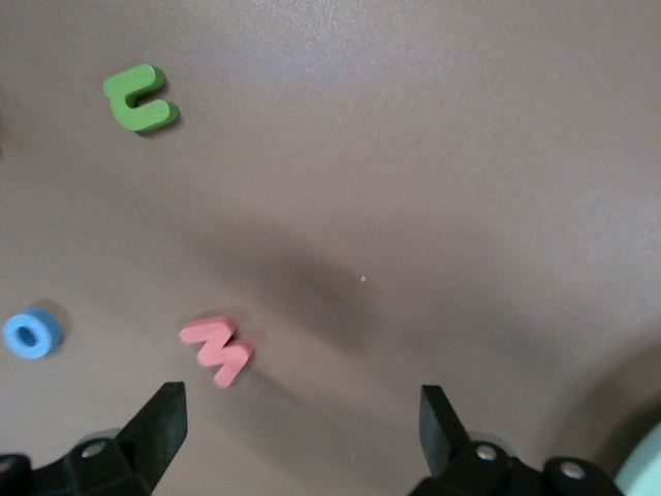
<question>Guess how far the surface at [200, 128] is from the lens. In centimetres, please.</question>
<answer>about 17 centimetres</answer>
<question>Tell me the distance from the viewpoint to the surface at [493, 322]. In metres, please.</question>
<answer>about 0.18 metres</answer>
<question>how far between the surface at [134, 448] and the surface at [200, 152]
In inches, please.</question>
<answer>about 5 inches</answer>
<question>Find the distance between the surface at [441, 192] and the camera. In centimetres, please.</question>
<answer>about 17 centimetres</answer>
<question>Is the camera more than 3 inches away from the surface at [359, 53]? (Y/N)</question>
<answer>Y</answer>
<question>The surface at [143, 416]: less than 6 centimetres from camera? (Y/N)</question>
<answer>N</answer>
